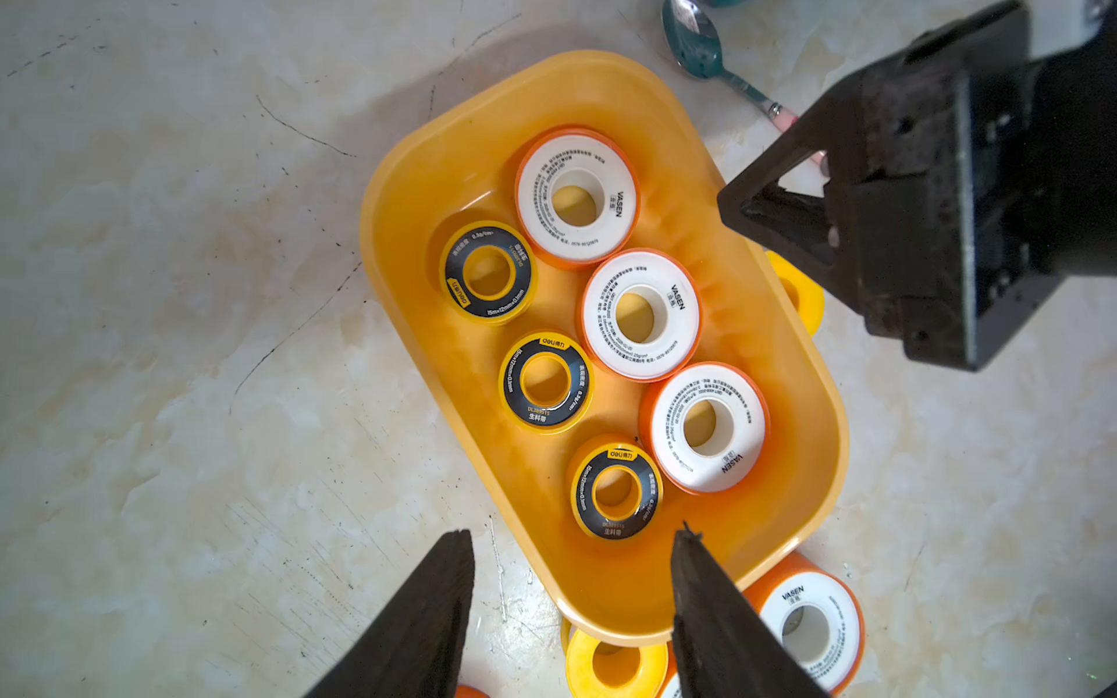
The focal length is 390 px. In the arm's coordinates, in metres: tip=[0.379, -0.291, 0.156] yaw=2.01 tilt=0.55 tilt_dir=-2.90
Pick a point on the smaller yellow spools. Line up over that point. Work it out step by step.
Smaller yellow spools: at (547, 417)
Where the gripper would land: (535, 448)
Error right in the image ~ 0.006 m
Error up in the image ~ 0.018 m
Image right, in the arm's axes = (cos(yaw), sin(yaw)) = (cos(2.01), sin(2.01)) = (-0.425, 0.905)
Image up, in the arm's axes = (-sin(yaw), cos(yaw)) = (-0.905, -0.425)
Move = error right * image right + error up * image up = 0.006 * (-0.425, 0.905) + 0.018 * (-0.905, -0.425) = (-0.019, -0.002) m
New position = tip + move = (0.379, -0.291) + (-0.019, -0.002) = (0.360, -0.293) m
Length of the move = sqrt((-0.019)**2 + (-0.002)**2) = 0.019 m
Lined up to begin with (within 0.02 m)? 0.019 < 0.02, so yes
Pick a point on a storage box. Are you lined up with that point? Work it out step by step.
Storage box: at (410, 199)
Where the gripper would land: (535, 448)
Error right in the image ~ -0.062 m
Error up in the image ~ 0.120 m
Image right, in the arm's axes = (cos(yaw), sin(yaw)) = (cos(2.01), sin(2.01)) = (-0.425, 0.905)
Image up, in the arm's axes = (-sin(yaw), cos(yaw)) = (-0.905, -0.425)
Move = error right * image right + error up * image up = -0.062 * (-0.425, 0.905) + 0.120 * (-0.905, -0.425) = (-0.082, -0.107) m
New position = tip + move = (0.379, -0.291) + (-0.082, -0.107) = (0.297, -0.398) m
Length of the move = sqrt((-0.082)**2 + (-0.107)**2) = 0.135 m
Lined up (within 0.02 m)? 0.135 >= 0.02, so no
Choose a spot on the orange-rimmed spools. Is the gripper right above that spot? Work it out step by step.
Orange-rimmed spools: at (677, 302)
Where the gripper would land: (535, 448)
Error right in the image ~ 0.079 m
Error up in the image ~ 0.078 m
Image right, in the arm's axes = (cos(yaw), sin(yaw)) = (cos(2.01), sin(2.01)) = (-0.425, 0.905)
Image up, in the arm's axes = (-sin(yaw), cos(yaw)) = (-0.905, -0.425)
Move = error right * image right + error up * image up = 0.079 * (-0.425, 0.905) + 0.078 * (-0.905, -0.425) = (-0.104, 0.038) m
New position = tip + move = (0.379, -0.291) + (-0.104, 0.038) = (0.275, -0.253) m
Length of the move = sqrt((-0.104)**2 + 0.038**2) = 0.111 m
Lined up (within 0.02 m)? 0.111 >= 0.02, so no
